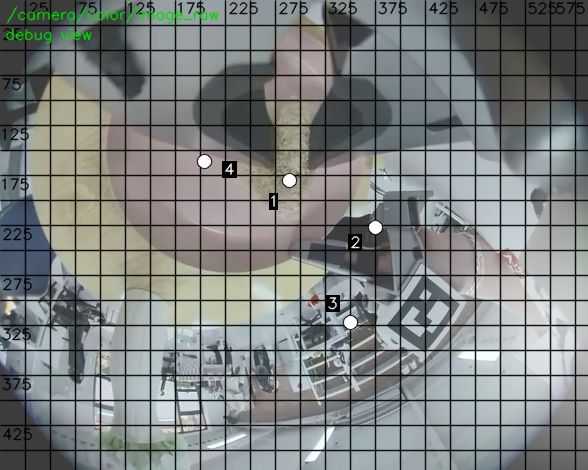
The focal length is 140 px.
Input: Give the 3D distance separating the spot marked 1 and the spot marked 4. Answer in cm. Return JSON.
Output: {"estimate_cm": 8.9}
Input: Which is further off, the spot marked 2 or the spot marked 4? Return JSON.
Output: {"estimate": "spot marked 2"}
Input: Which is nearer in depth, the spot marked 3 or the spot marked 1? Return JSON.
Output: {"estimate": "spot marked 1"}
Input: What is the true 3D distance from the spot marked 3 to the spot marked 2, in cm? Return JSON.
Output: {"estimate_cm": 390.8}
